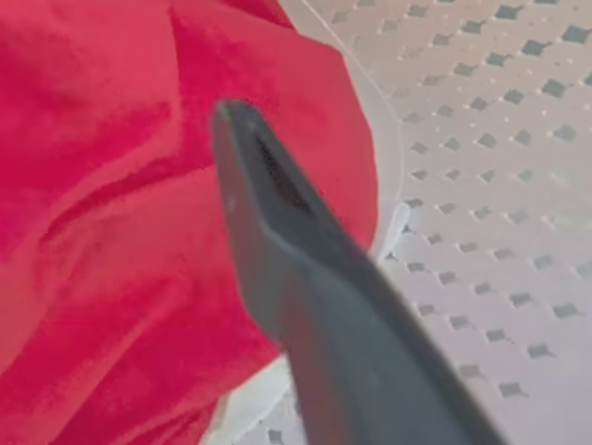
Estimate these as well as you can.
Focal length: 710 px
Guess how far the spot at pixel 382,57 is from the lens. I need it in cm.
Looks like 25.6 cm.

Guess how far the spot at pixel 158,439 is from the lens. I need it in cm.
Looks like 21.4 cm.

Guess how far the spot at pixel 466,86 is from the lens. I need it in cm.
Looks like 23.7 cm.

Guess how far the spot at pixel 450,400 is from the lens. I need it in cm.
Looks like 7.3 cm.

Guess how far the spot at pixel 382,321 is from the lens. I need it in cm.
Looks like 7.7 cm.

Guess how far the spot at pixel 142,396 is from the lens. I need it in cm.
Looks like 21.2 cm.

